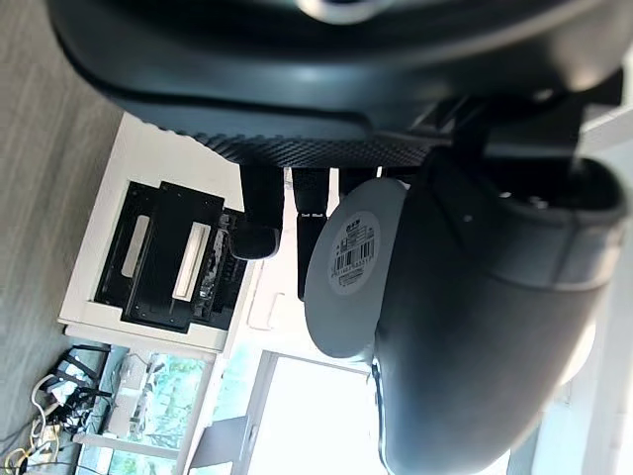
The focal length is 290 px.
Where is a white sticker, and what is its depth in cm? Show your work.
Location: (357, 242)
Endpoints: (340, 294), (368, 212)
Size in the image = sqrt((368 - 340)^2 + (294 - 212)^2) = 87 px
True size: about 2.8 cm
Distance from the camera = focal length * true size / size in the image = 290 * 2.8 / 87 = 9.3 cm
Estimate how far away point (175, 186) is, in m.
1.139
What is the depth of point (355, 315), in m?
0.086
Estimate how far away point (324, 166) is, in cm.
9.8
